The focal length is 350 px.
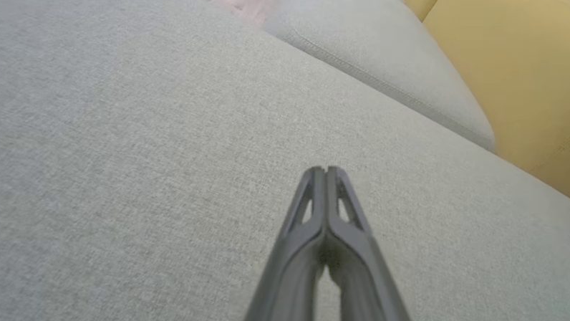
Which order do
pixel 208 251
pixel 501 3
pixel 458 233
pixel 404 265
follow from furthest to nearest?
pixel 501 3 → pixel 458 233 → pixel 404 265 → pixel 208 251

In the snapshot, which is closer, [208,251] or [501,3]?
[208,251]

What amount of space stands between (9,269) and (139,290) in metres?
0.053

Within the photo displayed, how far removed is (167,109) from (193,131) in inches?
1.01

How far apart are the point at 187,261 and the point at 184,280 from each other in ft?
0.033

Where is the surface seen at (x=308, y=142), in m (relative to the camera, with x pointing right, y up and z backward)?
(0.021, 0.015, -0.297)

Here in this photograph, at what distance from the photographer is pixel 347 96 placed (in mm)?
408

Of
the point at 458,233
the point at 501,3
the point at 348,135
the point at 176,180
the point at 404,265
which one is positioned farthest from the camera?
the point at 501,3

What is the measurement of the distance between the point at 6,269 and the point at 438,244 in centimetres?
26.8

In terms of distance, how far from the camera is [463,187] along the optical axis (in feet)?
1.174

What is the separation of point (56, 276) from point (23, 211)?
0.121 ft

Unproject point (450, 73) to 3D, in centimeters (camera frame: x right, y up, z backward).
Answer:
(43.1, 22.8, -86.8)

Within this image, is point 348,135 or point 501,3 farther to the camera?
point 501,3

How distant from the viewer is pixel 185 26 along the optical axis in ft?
1.220

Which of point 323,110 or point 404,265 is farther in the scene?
point 323,110

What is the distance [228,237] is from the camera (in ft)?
0.678

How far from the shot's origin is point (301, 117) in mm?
322

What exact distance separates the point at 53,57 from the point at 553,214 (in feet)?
1.813

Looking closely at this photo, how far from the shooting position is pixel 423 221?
28.6 centimetres

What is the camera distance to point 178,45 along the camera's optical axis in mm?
332

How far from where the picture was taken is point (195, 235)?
20.1cm

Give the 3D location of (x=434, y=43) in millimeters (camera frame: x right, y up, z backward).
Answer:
(491, 386, -1094)

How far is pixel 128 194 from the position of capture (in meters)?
0.201
